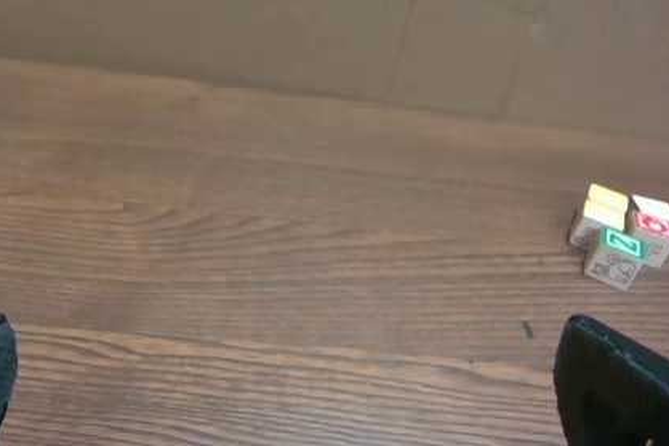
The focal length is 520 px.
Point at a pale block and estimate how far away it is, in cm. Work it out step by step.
Pixel: (616, 256)
Edges: (605, 281), (626, 235)
Span in pixels = √((626 - 605)² + (281 - 235)²) = 51 px
Real span ≈ 3.8 cm
Distance from the camera = focal length × real span / span in pixels = 520 × 3.8 / 51 = 38.7 cm
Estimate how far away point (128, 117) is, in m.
0.51
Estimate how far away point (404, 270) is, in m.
0.37
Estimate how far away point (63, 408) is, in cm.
24.8
